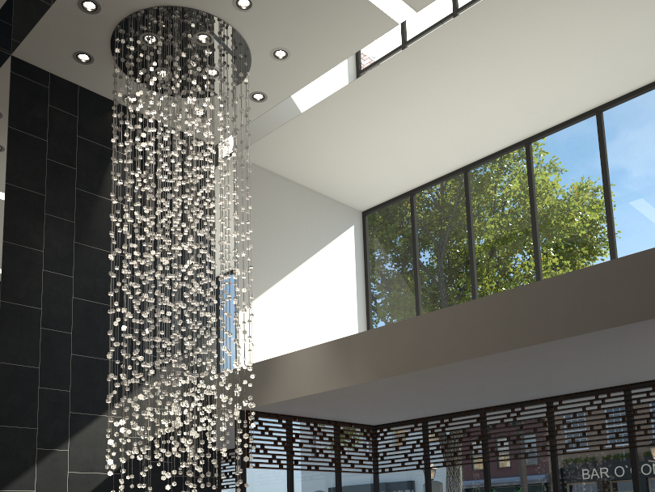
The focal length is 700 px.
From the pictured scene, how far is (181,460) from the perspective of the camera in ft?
23.0

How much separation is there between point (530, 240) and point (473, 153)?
54.4 inches

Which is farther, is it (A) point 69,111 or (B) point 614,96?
(B) point 614,96

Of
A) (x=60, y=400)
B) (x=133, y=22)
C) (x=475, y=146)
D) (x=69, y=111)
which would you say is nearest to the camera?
(x=60, y=400)

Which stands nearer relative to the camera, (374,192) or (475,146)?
(475,146)

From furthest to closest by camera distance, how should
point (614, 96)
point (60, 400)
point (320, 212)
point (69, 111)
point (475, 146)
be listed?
point (320, 212), point (475, 146), point (614, 96), point (69, 111), point (60, 400)

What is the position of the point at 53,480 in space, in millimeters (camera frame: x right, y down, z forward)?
(-2479, 2072, 6029)

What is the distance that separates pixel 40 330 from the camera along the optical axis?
21.1 ft

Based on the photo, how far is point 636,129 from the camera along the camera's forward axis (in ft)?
25.8

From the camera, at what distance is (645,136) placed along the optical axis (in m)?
7.76

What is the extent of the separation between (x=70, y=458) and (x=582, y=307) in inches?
182

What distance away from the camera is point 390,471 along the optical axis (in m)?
8.76

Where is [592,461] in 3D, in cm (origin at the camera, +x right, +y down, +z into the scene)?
(281, 223, 703)

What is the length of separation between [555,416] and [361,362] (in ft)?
8.01

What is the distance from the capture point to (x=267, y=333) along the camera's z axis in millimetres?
8435

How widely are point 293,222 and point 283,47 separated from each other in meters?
2.63

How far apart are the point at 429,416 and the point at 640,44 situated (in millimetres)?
4518

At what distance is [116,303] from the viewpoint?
21.0 feet

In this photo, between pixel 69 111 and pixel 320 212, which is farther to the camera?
pixel 320 212

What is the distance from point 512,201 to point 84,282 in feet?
16.4

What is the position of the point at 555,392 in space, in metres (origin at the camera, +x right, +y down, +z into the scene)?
(2.45, 1.54, 7.30)

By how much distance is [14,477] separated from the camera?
229 inches

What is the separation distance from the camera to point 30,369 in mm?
6249
